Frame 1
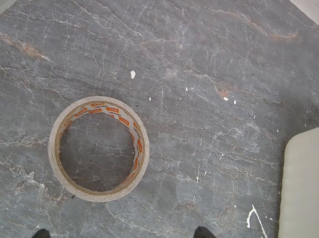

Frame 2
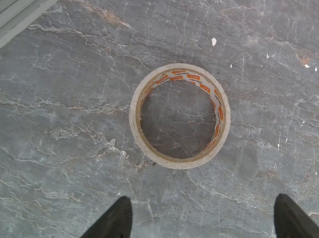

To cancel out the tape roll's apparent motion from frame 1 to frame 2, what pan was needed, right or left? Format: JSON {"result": "right"}
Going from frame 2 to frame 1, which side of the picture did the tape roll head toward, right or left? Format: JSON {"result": "left"}
